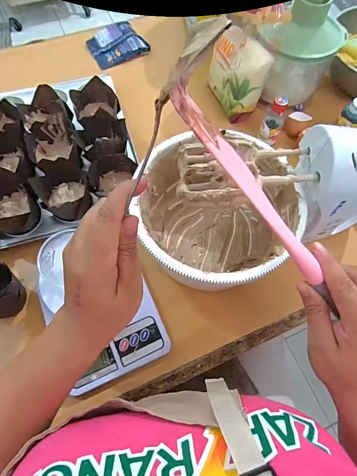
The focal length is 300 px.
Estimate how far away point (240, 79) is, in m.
0.48
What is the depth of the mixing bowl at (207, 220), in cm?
40.5
